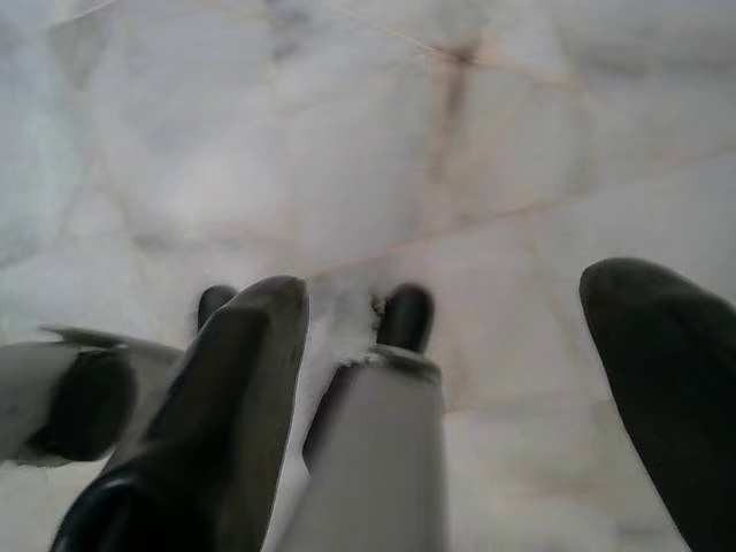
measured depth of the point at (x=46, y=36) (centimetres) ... 62.9
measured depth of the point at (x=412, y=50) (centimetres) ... 59.6
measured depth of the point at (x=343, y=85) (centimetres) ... 60.7
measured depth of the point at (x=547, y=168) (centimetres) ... 59.8
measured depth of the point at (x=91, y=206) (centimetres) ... 63.4
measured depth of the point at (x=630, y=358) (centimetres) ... 7.9
